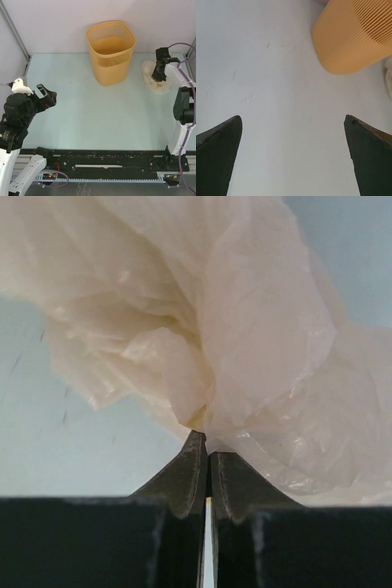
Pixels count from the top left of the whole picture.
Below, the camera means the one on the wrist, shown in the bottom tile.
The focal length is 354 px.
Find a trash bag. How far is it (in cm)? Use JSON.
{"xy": [248, 334], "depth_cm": 16.7}
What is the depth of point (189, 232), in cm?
19.3
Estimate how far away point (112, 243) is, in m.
0.20
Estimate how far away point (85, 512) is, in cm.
3.2
